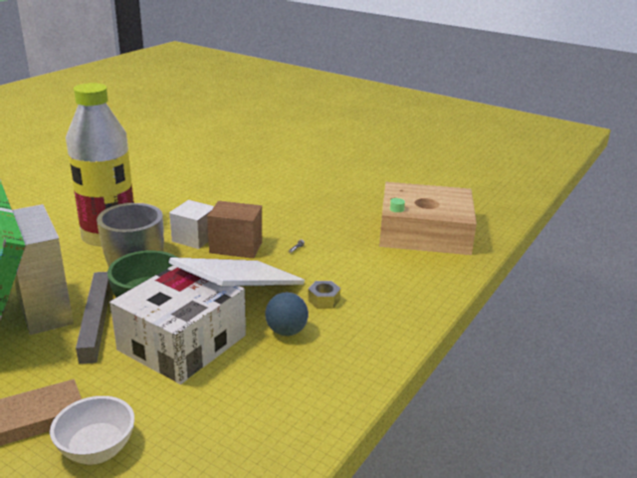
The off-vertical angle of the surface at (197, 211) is 89 deg.
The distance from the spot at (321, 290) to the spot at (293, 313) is 3 inches.
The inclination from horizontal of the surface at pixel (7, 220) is 25 deg.
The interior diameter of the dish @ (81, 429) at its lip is 2 inches.
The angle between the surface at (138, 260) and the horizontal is 83 deg.
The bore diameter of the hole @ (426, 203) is 1 inch.
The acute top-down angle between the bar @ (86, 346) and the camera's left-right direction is 81 deg.
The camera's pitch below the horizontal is 29 deg.
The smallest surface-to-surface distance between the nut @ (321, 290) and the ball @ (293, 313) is 1 inch.
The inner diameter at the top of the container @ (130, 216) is 2 inches.
